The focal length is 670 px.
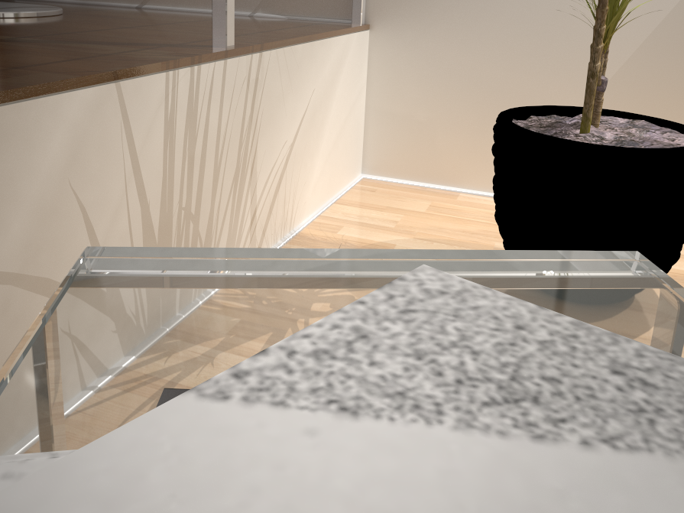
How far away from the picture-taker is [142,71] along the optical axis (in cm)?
91

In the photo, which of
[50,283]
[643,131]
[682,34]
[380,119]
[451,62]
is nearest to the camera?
[50,283]

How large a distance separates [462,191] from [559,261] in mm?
1445

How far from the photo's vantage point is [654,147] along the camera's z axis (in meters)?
1.11

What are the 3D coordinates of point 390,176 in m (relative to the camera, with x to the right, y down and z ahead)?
(0.14, -0.23, 1.96)

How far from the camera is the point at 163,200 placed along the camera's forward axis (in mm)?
1029

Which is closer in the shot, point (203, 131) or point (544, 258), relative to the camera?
point (544, 258)

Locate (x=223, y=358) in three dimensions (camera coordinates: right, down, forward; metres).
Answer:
(-0.06, 0.05, 0.35)

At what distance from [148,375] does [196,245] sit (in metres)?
0.84

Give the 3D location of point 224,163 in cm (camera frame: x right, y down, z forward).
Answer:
(-21, -17, 118)

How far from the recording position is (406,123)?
1887 mm

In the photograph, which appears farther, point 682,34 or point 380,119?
point 380,119

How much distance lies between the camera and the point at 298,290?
0.42m

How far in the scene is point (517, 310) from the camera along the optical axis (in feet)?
0.65

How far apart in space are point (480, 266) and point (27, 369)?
0.93 ft

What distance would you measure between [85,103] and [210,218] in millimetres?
392

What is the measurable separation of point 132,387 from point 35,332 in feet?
0.25

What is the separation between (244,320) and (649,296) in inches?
10.0

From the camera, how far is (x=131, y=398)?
314mm

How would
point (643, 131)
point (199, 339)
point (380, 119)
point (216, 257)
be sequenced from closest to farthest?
point (199, 339) → point (216, 257) → point (643, 131) → point (380, 119)

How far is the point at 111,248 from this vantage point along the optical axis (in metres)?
0.46

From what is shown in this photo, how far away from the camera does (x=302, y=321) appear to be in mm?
385

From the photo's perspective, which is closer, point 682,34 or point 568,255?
point 568,255
